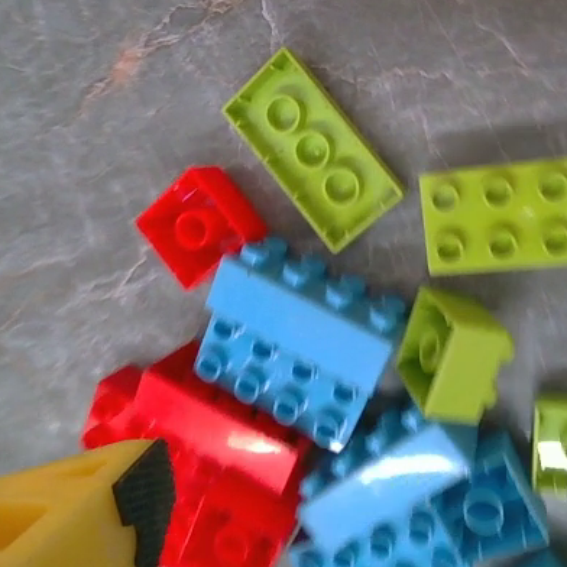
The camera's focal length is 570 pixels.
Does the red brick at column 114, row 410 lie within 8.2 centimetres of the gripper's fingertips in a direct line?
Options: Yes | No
No
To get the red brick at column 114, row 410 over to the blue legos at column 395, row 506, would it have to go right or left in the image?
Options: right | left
right
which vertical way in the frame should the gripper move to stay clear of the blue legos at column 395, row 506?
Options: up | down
up
